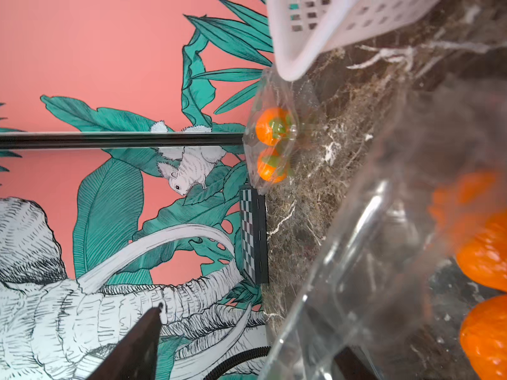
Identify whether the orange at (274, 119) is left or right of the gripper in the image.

Right

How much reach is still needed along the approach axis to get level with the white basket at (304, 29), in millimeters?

Approx. 162 millimeters

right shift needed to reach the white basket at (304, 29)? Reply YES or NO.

YES

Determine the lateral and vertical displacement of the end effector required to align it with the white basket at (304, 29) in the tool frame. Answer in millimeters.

64 millimeters right / 125 millimeters up

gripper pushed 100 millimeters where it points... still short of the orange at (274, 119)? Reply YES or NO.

YES

